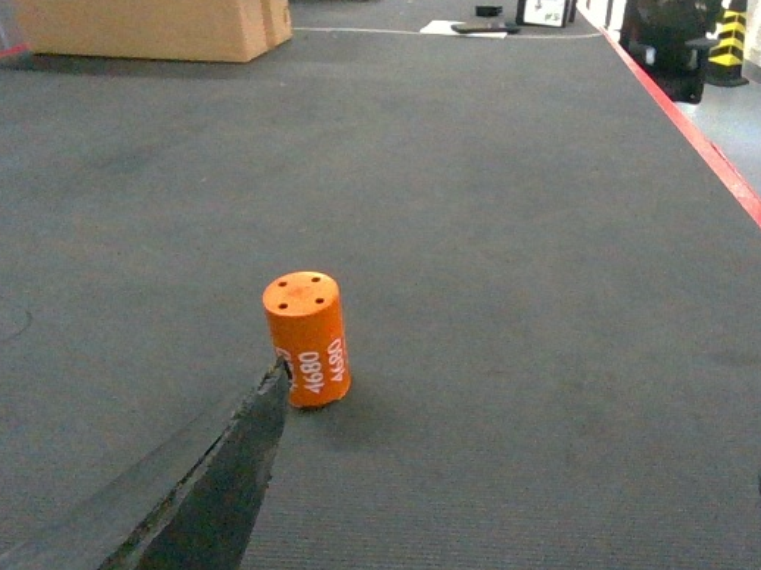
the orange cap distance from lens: 35.7 cm
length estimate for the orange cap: 8.8 cm
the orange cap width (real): 4.1 cm
